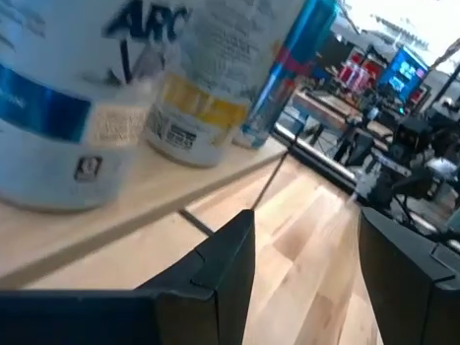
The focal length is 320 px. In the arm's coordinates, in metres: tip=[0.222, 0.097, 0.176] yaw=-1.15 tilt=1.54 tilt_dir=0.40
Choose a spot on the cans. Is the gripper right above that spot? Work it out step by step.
Cans: pixel (47, 99)
Going straight down, the gripper lands: below the picture
Offset right in the picture ≈ -0.090 m
Offset up in the picture ≈ 0.003 m
Picture right, in the arm's axes = (cos(yaw), sin(yaw)) = (cos(-1.15), sin(-1.15)) = (0.408, -0.913)
Picture up, in the arm's axes = (-sin(yaw), cos(yaw)) = (0.913, 0.408)
Move = offset right × picture right + offset up × picture up = -0.090 × (0.408, -0.913) + 0.003 × (0.913, 0.408) = (-0.034, 0.083) m
New position = tip + move = (0.222, 0.097) + (-0.034, 0.083) = (0.188, 0.180) m
Length of the move = √((-0.034)² + 0.083²) = 0.090 m
Lined up (within 0.02 m)? 0.090 ≥ 0.02, so no
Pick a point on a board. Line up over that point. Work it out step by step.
Board: pixel (76, 227)
Going straight down, the gripper lands: below the picture
Offset right in the picture ≈ -0.074 m
Offset up in the picture ≈ 0.011 m
Picture right, in the arm's axes = (cos(yaw), sin(yaw)) = (cos(-1.15), sin(-1.15)) = (0.408, -0.913)
Picture up, in the arm's axes = (-sin(yaw), cos(yaw)) = (0.913, 0.408)
Move = offset right × picture right + offset up × picture up = -0.074 × (0.408, -0.913) + 0.011 × (0.913, 0.408) = (-0.020, 0.072) m
New position = tip + move = (0.222, 0.097) + (-0.020, 0.072) = (0.202, 0.169) m
Length of the move = √((-0.020)² + 0.072²) = 0.075 m
Lined up to begin with (within 0.02 m)? 0.075 ≥ 0.02, so no
